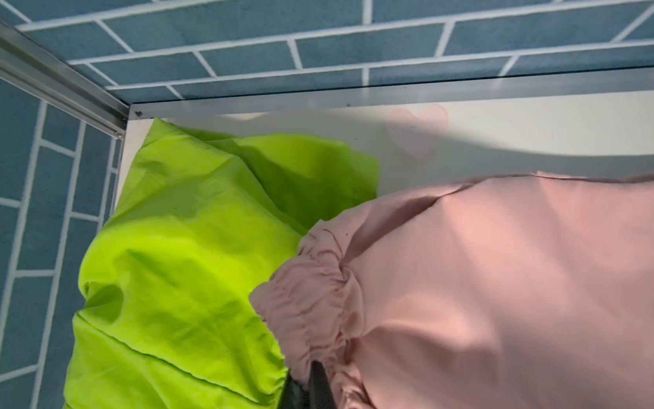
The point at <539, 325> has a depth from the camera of 7.0 in.
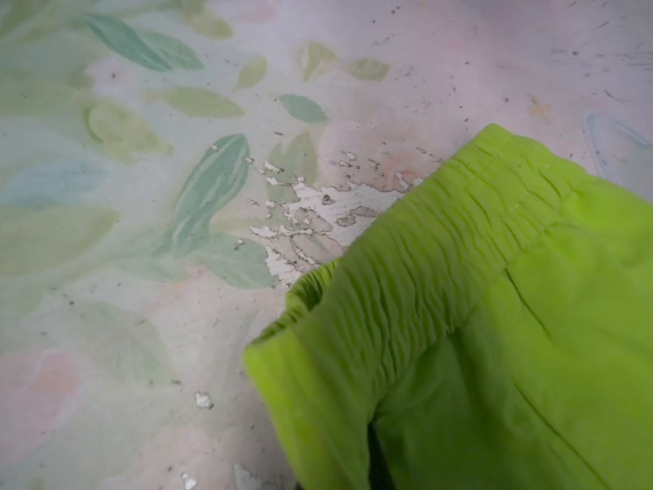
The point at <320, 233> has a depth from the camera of 5.5 in.
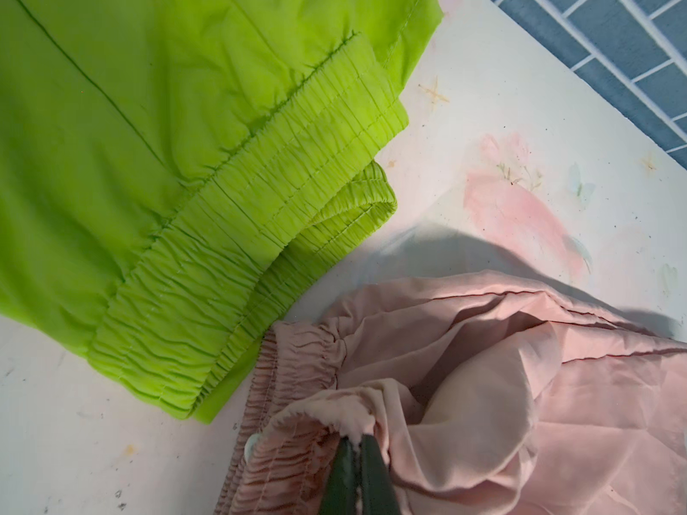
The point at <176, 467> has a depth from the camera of 6.2 in.
